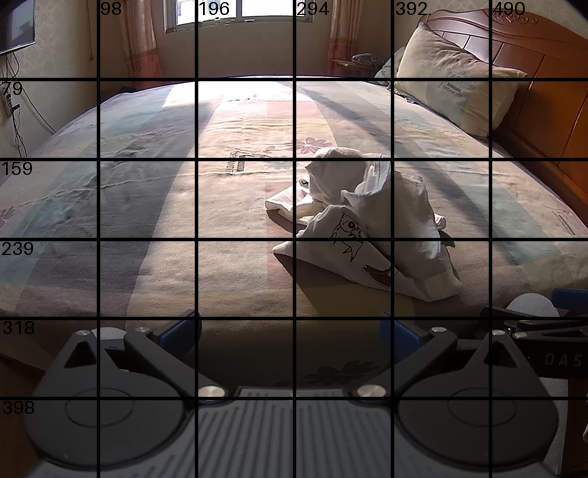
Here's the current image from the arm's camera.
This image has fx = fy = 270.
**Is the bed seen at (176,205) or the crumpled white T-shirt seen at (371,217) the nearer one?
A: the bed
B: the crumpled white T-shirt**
B

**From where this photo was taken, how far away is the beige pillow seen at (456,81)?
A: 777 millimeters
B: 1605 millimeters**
A

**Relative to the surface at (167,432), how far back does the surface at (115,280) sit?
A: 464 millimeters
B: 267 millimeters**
B

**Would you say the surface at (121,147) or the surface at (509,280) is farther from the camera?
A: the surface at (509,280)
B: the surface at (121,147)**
B

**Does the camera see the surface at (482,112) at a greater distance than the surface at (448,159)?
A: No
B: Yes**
B

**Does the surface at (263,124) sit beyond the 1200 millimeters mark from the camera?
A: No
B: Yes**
A

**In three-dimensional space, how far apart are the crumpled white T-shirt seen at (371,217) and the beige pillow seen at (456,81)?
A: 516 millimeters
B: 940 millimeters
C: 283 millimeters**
B

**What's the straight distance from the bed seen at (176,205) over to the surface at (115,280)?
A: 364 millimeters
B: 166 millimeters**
B

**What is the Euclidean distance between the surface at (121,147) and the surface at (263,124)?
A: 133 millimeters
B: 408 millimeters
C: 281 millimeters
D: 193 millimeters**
B

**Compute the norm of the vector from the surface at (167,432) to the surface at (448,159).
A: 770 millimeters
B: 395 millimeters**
A

